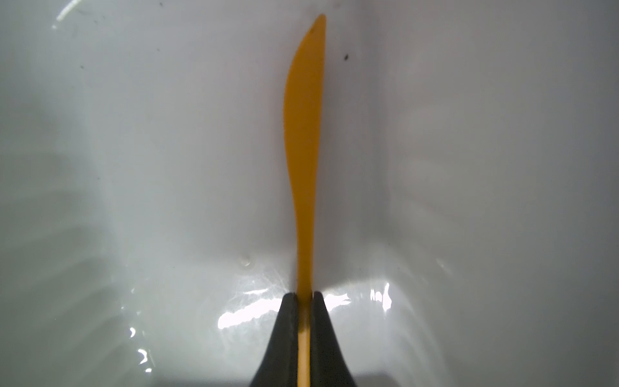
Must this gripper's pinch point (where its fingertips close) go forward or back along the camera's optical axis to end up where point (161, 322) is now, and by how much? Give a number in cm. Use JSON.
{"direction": "forward", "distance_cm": 1.8}

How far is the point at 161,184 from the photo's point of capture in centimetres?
9.4

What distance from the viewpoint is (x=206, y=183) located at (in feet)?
0.308

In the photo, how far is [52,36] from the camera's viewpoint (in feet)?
0.263

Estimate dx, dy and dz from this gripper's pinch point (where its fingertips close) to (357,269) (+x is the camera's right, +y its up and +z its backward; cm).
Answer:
(2.5, 1.5, -0.5)

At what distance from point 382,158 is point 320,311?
0.059 m

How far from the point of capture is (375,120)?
0.082m

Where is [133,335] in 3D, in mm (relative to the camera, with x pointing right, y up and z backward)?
(-88, -73, -112)

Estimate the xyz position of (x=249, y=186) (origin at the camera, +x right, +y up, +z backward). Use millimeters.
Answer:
(-24, 0, -94)

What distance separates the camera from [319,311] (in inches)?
3.16

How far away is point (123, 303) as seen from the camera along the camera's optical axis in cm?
10.8

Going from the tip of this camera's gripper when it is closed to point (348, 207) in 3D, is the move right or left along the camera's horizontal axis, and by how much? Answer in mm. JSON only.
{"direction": "right", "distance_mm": 20}

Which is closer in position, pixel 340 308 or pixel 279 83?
pixel 279 83

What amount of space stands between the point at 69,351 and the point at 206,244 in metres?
0.065

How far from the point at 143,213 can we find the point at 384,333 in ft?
0.405

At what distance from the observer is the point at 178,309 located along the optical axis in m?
0.109

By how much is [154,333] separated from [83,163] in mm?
86

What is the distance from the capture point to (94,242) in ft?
0.321

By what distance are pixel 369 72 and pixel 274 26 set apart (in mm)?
38

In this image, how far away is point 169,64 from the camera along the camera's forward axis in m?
0.083

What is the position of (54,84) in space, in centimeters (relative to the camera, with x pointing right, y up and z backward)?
(-9.7, 3.7, -8.4)

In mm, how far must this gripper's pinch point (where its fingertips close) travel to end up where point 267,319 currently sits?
26

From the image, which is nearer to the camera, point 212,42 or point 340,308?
point 212,42

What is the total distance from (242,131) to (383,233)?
0.071 m
